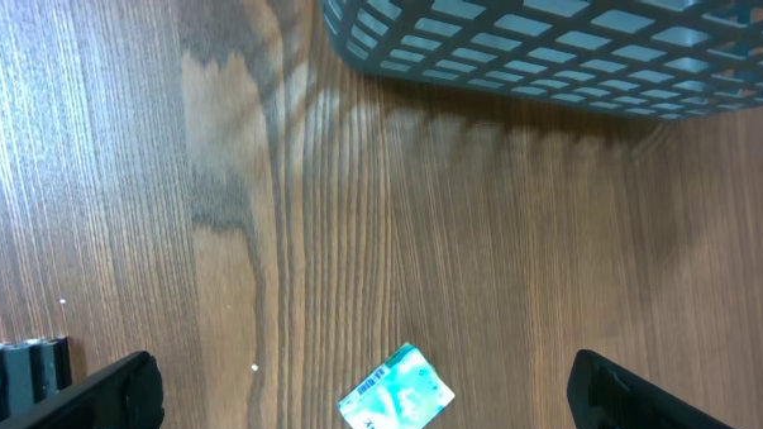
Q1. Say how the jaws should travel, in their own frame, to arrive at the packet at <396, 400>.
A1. right: 0.024 metres, down: 0.178 metres and forward: 0.148 metres

